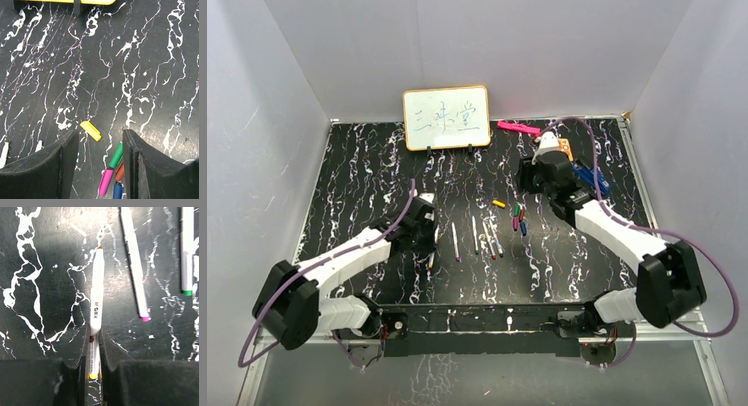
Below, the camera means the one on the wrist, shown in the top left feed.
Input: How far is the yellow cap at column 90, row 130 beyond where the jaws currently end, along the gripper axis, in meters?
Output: Still 0.089m.
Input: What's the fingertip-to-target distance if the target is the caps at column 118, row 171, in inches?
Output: It's 6.2in.
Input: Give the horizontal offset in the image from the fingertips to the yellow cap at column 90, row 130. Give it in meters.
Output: Around 0.024m left.
